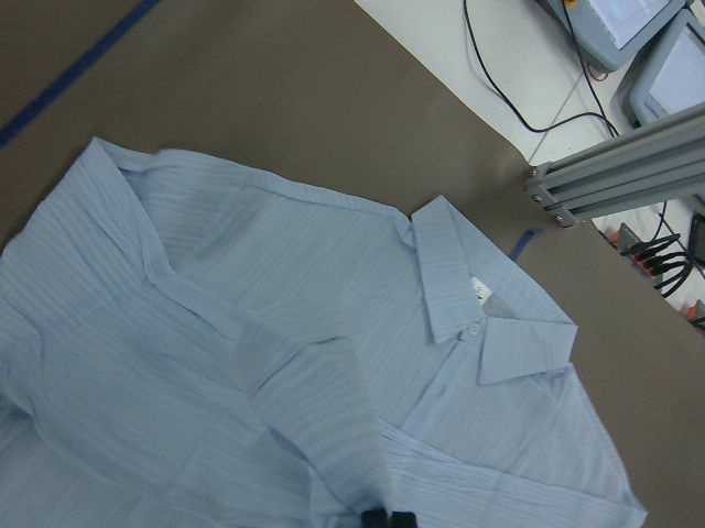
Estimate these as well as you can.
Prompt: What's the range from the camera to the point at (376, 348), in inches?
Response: 17.5 in

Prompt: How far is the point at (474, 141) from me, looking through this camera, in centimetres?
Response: 50.7 cm

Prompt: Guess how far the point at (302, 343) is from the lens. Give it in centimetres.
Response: 22.4 cm

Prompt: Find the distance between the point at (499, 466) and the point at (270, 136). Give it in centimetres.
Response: 36.4 cm

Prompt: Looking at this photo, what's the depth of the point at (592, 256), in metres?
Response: 0.548 m

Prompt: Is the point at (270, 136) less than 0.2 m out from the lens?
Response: No

